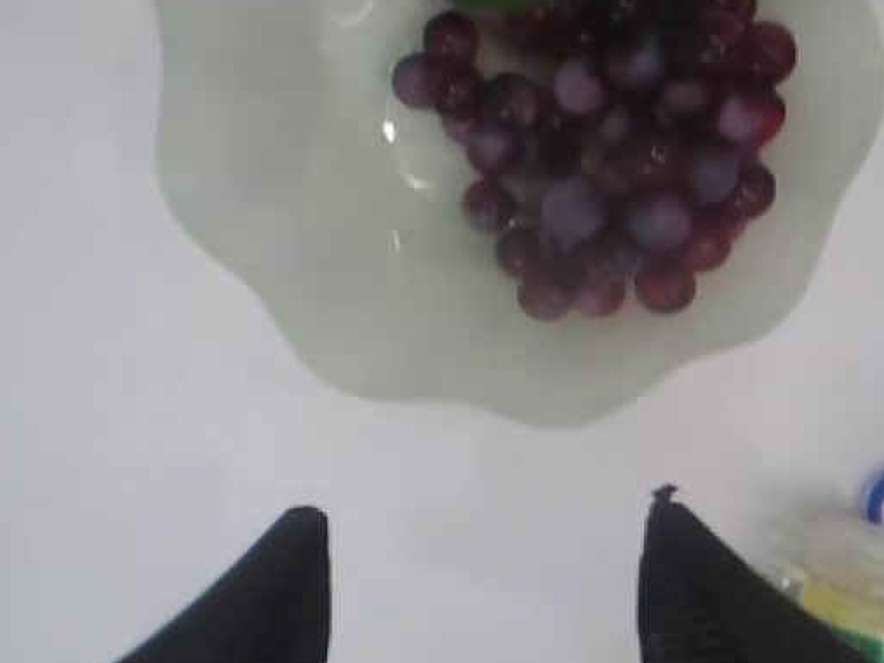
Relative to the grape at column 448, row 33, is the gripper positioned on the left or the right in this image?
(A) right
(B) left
(A) right
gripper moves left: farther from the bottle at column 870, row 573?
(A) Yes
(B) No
(A) Yes
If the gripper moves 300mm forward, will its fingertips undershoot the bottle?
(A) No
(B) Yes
(A) No
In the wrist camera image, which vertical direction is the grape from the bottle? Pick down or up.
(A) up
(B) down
(A) up
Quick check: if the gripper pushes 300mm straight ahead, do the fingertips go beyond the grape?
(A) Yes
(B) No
(A) Yes
